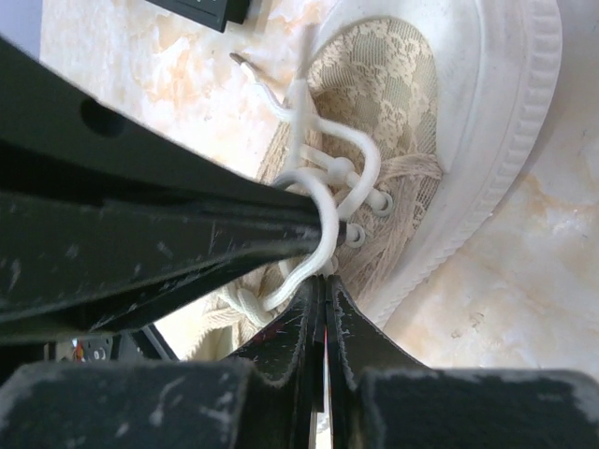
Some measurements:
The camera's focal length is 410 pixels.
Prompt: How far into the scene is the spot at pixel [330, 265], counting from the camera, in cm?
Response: ~14.2 cm

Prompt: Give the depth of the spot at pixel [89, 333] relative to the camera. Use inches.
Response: ~4.4 in

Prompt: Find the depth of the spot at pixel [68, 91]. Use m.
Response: ~0.079 m

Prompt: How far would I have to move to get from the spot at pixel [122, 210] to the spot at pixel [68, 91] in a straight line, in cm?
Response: ~2.4 cm

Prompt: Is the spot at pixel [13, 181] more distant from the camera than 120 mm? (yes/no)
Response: No

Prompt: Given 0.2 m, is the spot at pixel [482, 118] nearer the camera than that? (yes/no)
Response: Yes

